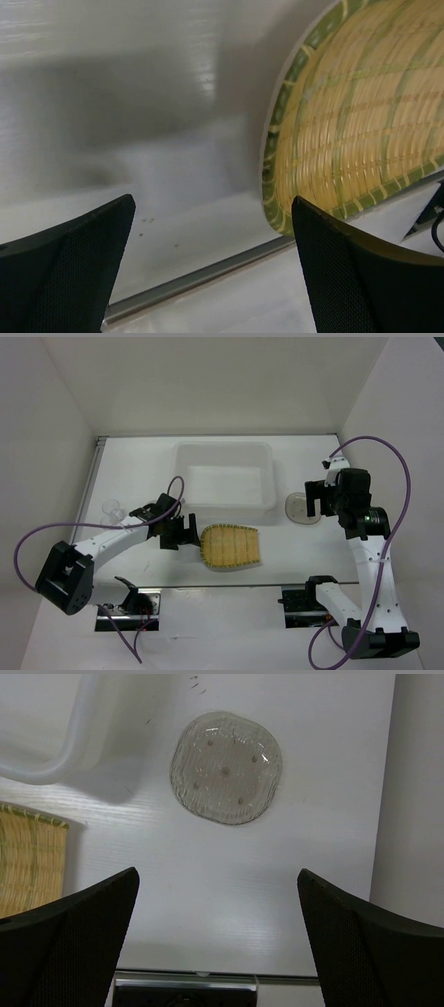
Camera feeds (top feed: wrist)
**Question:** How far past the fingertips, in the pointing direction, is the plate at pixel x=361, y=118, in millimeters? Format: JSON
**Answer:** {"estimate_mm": 76}

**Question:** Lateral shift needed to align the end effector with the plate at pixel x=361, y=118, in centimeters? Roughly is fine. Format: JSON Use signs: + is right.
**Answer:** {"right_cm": 11}

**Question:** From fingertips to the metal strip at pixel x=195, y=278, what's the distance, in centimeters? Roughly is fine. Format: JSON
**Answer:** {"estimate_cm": 13}

